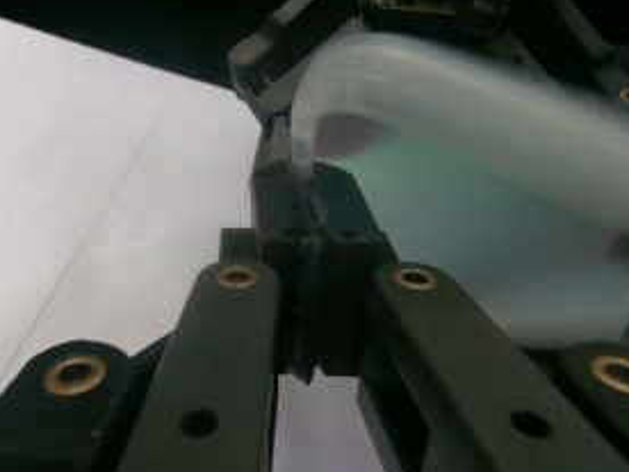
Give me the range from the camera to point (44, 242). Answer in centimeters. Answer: 28.3
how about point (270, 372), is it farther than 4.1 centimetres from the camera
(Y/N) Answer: Y
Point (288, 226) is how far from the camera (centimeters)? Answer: 9.6
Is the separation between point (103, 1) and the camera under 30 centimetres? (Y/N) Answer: N
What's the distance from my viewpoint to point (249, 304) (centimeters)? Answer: 7.5
